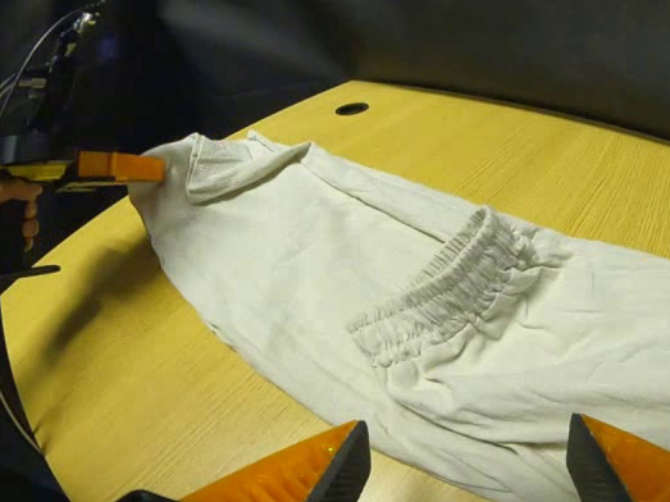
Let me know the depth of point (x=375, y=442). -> 20.5 cm
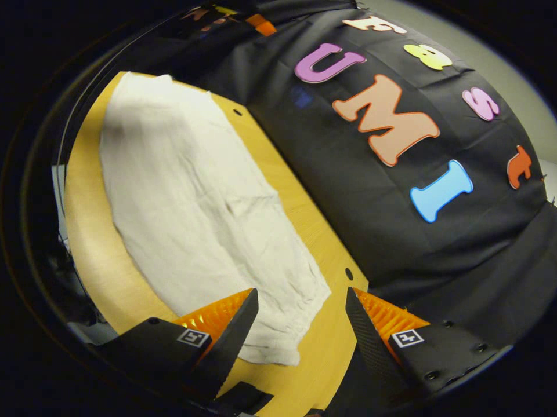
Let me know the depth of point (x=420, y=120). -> 47.6 cm
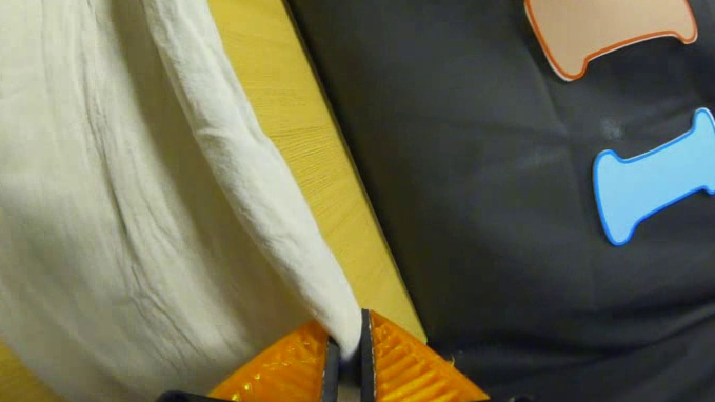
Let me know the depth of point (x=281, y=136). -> 38.2 cm
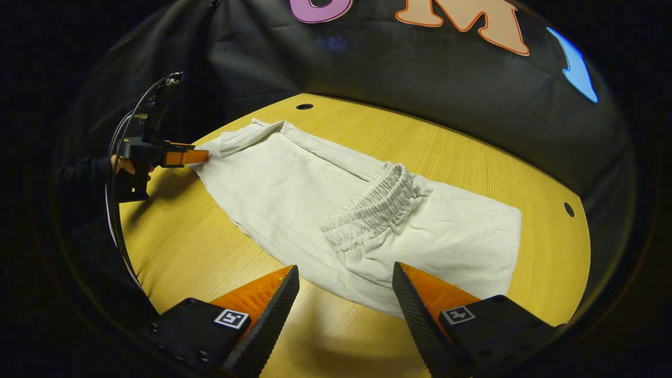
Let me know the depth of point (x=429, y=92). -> 39.7 cm
